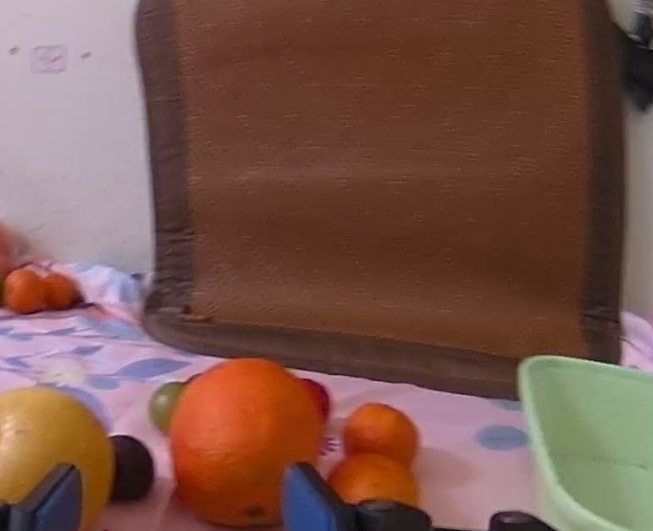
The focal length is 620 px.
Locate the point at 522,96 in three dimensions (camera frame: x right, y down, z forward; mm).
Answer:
(150, -126, 437)

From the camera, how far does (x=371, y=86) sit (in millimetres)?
454

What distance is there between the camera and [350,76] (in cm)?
45.3

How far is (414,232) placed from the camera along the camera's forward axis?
1.538 ft

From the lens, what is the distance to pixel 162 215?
50.2 centimetres

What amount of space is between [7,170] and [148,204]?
0.147 m

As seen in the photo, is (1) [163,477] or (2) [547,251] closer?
(1) [163,477]

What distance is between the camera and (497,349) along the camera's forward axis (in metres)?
0.445

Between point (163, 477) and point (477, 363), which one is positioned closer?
point (163, 477)

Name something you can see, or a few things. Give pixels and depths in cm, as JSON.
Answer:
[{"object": "large yellow citrus", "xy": [32, 454], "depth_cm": 17.8}, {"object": "dark plum", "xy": [132, 467], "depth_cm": 23.4}, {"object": "big orange", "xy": [246, 442], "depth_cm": 21.3}]

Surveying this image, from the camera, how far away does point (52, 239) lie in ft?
1.736

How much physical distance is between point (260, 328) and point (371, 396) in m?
0.112

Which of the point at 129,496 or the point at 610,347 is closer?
the point at 129,496

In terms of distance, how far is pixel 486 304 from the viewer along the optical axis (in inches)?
18.39

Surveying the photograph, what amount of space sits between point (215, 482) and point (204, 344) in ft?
0.727

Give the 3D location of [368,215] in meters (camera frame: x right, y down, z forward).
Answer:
(0.032, -0.038, 0.472)

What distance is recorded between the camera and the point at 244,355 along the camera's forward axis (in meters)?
0.421

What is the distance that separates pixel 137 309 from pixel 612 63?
42.7cm
